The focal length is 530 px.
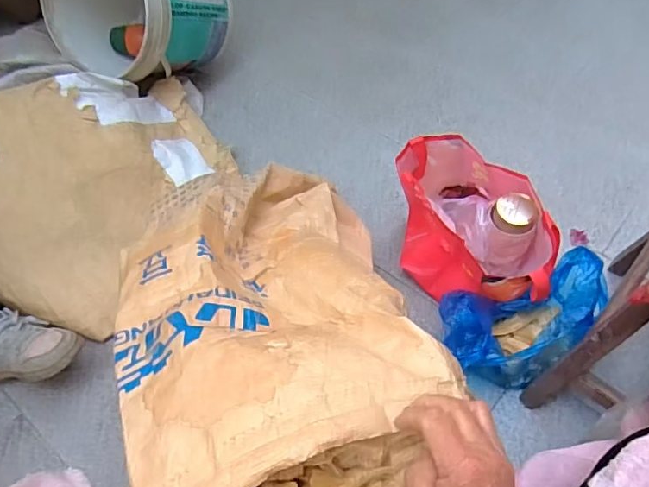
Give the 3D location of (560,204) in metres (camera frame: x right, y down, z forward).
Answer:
(0.501, -0.083, 1.091)

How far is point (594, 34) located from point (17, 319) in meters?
1.555

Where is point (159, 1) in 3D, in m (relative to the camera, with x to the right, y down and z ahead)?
(-0.340, -0.503, 1.124)

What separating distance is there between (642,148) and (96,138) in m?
1.220

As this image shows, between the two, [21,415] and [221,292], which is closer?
[221,292]

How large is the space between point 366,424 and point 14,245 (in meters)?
0.849

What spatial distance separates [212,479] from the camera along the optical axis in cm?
41.9

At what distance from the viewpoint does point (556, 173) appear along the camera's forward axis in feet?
3.738

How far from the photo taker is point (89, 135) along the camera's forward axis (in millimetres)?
1142

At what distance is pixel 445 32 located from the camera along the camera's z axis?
1475mm

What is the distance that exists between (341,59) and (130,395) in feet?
3.817

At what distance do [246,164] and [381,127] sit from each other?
0.337m

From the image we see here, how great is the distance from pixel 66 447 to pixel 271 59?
3.481 ft

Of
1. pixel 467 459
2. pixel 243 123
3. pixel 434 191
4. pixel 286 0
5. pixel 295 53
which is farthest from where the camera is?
pixel 286 0

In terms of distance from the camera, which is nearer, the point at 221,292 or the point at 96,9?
the point at 221,292

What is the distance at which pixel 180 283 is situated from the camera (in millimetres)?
588

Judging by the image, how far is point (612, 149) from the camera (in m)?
1.192

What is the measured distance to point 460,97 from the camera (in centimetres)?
132.1

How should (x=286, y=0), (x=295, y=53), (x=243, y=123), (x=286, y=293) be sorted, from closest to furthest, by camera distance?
(x=286, y=293) → (x=243, y=123) → (x=295, y=53) → (x=286, y=0)

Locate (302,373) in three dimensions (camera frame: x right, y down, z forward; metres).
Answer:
(-0.018, 0.112, 0.462)

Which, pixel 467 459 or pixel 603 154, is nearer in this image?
pixel 467 459

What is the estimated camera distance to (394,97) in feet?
4.391

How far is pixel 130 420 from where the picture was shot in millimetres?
489
